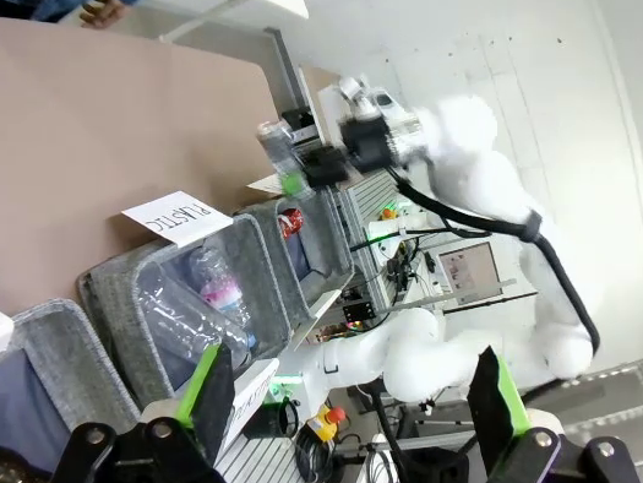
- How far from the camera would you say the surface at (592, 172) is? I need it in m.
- 2.82 meters.
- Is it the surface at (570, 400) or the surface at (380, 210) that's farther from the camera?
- The surface at (570, 400).
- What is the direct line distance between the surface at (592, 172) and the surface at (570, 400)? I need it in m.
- 2.05 meters.
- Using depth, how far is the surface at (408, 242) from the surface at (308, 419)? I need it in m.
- 1.73 meters.
